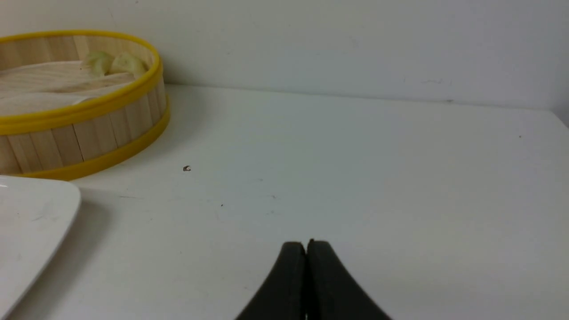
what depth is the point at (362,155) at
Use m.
Around 0.445 m.

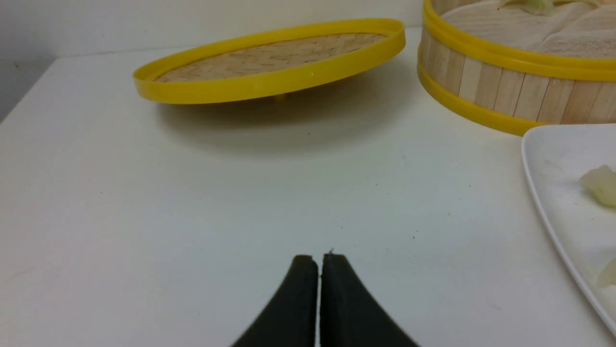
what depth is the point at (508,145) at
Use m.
Around 0.381 m.

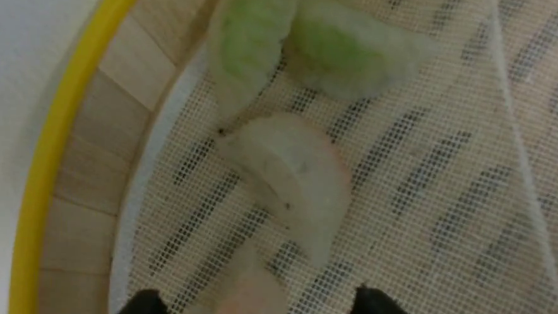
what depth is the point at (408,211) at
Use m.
Around 0.154 m.

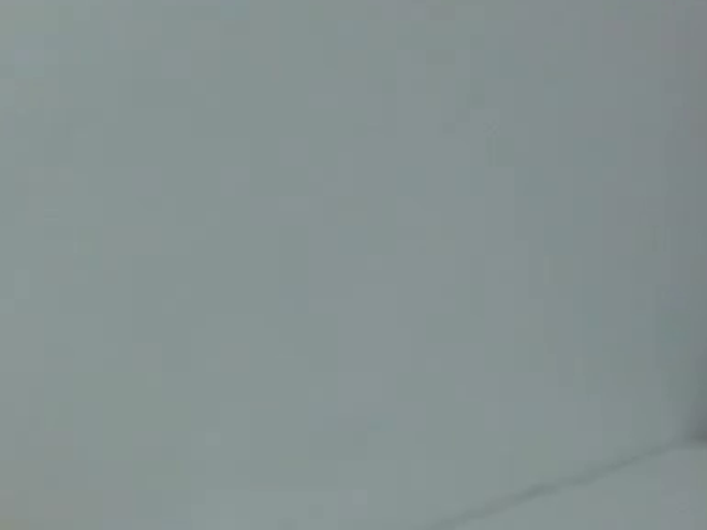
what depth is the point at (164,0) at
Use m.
Around 0.678 m.

